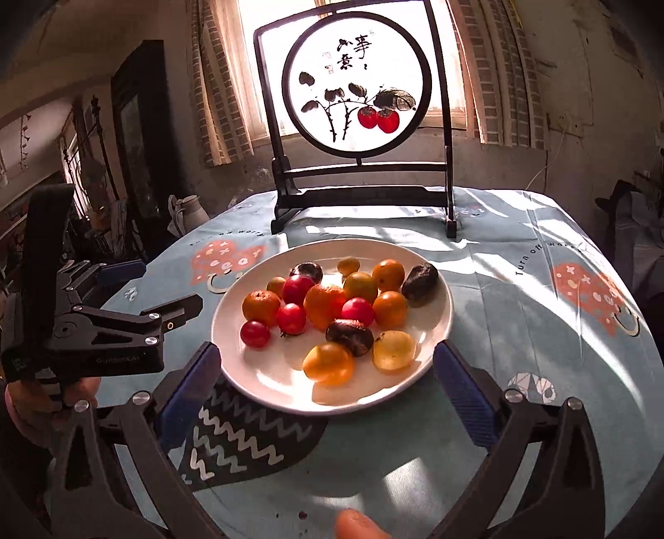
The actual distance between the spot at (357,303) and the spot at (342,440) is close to 0.12 metres.
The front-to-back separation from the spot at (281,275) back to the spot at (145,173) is 0.91 metres.
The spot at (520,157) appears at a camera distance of 0.75 metres.
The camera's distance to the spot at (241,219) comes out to 0.60 metres.
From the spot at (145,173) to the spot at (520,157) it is 2.06 metres.
